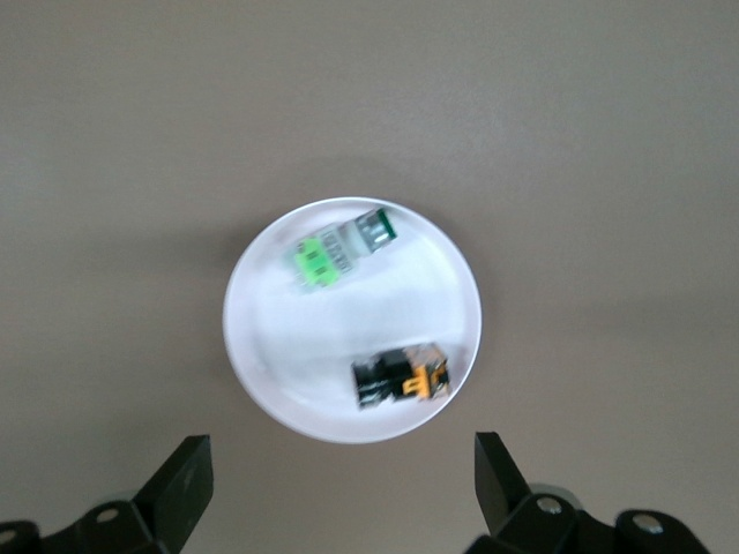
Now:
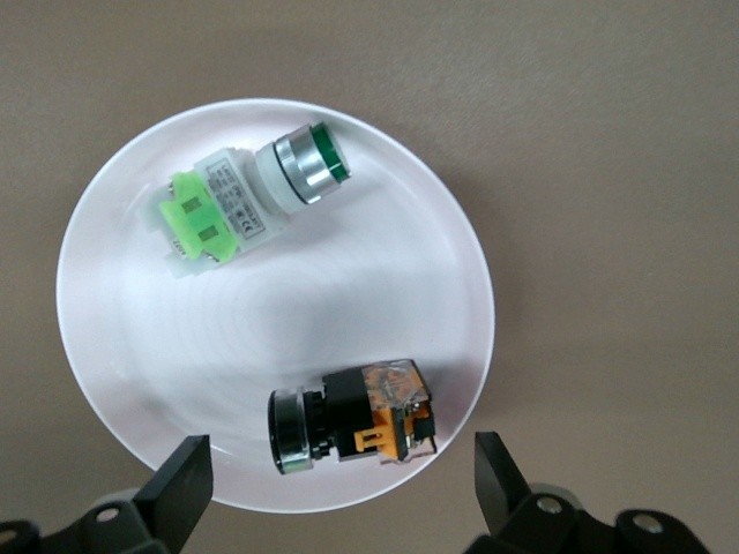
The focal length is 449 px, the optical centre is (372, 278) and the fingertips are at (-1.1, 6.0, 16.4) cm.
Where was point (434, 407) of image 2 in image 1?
[448, 367]
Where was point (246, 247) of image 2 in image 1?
[341, 278]
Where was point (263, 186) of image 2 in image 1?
[352, 244]
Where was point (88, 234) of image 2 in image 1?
[248, 272]
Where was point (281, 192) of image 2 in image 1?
[360, 247]
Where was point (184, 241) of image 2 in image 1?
[306, 276]
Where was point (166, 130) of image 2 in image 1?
[296, 215]
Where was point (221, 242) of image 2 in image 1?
[327, 276]
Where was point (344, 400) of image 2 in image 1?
[395, 364]
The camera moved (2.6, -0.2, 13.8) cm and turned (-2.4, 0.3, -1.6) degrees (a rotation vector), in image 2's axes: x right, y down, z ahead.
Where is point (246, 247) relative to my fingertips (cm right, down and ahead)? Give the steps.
Same point in image 1: (341, 278)
Lens distortion: small
Corrected for the turn = (341, 278) rotated by (2.4, -0.3, 1.6) degrees = (339, 258)
Parallax in x = 339 - 246 = 93 px
Pixels from centre = 339 - 372 = -33 px
Depth = (focal length * move right - pixels from centre * move ahead) / parallax = (449 * 2.6 - (-33) * 13.8) / 93 = (1167.4 - (-455.4)) / 93 = 1622.8 / 93 = 17.4 cm
Right of the camera = (x - centre x) * depth / focal length = (246 - 372) * 17.4 / 449 = -4.9 cm
Down from the camera = (y - centre y) * depth / focal length = (247 - 278) * 17.4 / 449 = -1.2 cm
From the fingertips = (right, down, depth) - fingertips = (-4.9, -1.2, 17.4) - (-1.1, 6.0, 16.4) = (-3.8, -7.2, 1.0) cm
Is that point where the fingertips would close? no
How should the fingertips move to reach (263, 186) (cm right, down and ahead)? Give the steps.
Same point in image 1: (352, 244)
Lens distortion: small
Corrected for the turn = (352, 244) rotated by (2.4, -0.3, 1.6) degrees = (351, 224)
Parallax in x = 351 - 263 = 88 px
Pixels from centre = 351 - 372 = -21 px
Depth = (focal length * move right - pixels from centre * move ahead) / parallax = (449 * 2.6 - (-21) * 13.8) / 88 = (1167.4 - (-289.8)) / 88 = 1457.2 / 88 = 16.6 cm
Right of the camera = (x - centre x) * depth / focal length = (263 - 372) * 16.6 / 449 = -4.0 cm
Down from the camera = (y - centre y) * depth / focal length = (186 - 278) * 16.6 / 449 = -3.4 cm
From the fingertips = (right, down, depth) - fingertips = (-4.0, -3.4, 16.6) - (-1.1, 6.0, 16.4) = (-2.9, -9.4, 0.2) cm
Is that point where the fingertips would close? no
